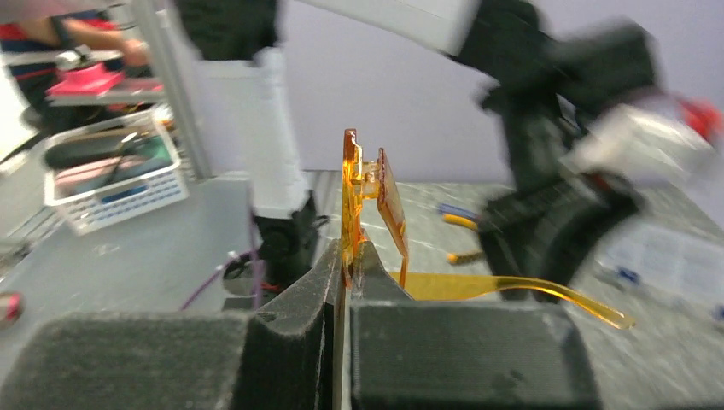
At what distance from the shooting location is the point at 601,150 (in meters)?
0.25

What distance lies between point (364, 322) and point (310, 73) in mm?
701

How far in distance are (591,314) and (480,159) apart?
1.178ft

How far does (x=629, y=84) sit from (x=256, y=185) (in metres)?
0.37

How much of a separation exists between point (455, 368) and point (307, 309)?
2.13 inches

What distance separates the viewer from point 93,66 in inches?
47.21

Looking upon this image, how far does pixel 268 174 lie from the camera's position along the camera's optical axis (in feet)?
1.42

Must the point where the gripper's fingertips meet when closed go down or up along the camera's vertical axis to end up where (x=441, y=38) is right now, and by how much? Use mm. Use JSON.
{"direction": "up", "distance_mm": 147}

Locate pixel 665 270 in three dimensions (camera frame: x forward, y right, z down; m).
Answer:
(0.530, 0.429, 0.097)

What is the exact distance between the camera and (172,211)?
0.71 m

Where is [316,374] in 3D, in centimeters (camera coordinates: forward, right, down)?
(5.5, -0.8, 2.5)

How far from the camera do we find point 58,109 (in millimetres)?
1228

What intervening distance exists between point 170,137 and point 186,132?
0.222 feet

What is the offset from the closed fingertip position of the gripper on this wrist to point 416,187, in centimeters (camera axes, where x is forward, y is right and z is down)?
(62.1, 10.4, -5.1)

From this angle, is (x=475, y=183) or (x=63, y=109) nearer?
(x=475, y=183)

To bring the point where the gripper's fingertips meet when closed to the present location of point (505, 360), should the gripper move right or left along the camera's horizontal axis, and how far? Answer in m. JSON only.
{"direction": "right", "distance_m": 0.017}

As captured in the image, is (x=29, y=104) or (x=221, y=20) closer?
(x=221, y=20)

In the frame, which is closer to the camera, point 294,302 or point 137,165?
point 294,302

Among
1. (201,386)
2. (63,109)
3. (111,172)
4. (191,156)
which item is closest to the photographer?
(201,386)

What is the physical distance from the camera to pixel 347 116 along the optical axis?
0.73m

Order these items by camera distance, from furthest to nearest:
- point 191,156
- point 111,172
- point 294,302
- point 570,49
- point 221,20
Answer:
point 191,156
point 111,172
point 221,20
point 570,49
point 294,302

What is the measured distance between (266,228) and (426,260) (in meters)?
0.27

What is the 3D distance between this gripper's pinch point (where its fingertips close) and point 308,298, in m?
0.06

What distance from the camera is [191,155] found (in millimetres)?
770

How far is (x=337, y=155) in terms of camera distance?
78.8 centimetres

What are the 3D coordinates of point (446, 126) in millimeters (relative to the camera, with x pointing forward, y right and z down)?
(727, 152, -150)

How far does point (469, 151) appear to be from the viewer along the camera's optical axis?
75.7cm
